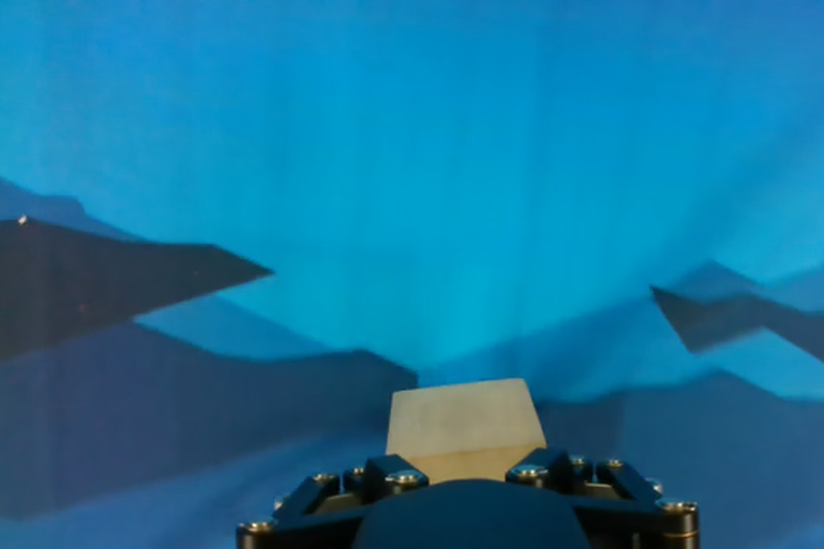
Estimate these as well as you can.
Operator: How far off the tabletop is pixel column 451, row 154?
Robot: 0.000 meters
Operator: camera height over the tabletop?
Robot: 0.293 meters
